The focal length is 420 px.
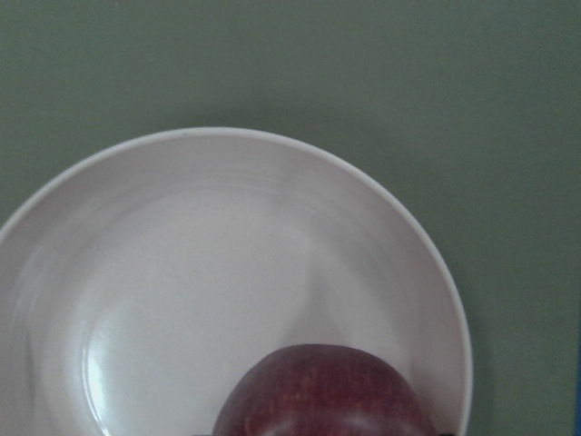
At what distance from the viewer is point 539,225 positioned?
18.8 cm

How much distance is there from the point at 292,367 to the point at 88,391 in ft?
0.309

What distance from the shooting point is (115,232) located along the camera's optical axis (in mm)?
177

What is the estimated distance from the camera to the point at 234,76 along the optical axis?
183 mm

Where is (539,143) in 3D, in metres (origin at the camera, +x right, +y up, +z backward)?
(0.110, 0.034, -0.186)

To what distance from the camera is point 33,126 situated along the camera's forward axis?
18.3 cm

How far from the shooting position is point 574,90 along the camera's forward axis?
0.185 m

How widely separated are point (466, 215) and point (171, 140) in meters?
0.129

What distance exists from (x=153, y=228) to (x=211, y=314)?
0.044 meters

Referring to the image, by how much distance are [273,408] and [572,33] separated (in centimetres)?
20.0

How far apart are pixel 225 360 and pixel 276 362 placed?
0.108ft

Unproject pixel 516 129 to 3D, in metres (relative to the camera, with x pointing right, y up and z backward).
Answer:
(0.100, 0.040, -0.186)

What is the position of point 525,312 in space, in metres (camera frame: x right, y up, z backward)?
(0.106, -0.042, -0.190)

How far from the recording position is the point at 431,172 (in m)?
0.186

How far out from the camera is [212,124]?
184 millimetres

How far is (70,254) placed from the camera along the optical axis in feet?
0.573

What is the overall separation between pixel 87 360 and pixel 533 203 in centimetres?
20.7

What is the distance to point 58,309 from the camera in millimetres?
178
